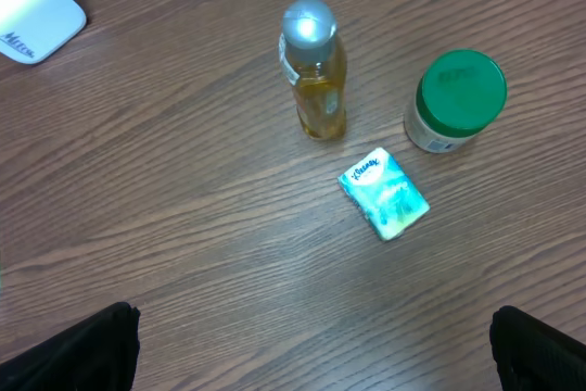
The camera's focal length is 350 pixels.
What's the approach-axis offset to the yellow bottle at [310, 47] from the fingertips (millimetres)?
147 millimetres.
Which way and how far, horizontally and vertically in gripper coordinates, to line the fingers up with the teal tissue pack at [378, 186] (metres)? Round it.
It's 0.05 metres to the right and 0.06 metres down.
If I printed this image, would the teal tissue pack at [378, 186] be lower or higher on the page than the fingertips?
The teal tissue pack at [378, 186] is higher in the image.
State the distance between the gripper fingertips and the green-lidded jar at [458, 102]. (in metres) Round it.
My estimate: 0.23 metres.
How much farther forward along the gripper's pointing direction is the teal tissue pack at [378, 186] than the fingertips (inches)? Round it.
9 inches in the pointing direction.
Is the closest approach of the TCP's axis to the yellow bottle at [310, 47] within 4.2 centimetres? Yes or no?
no
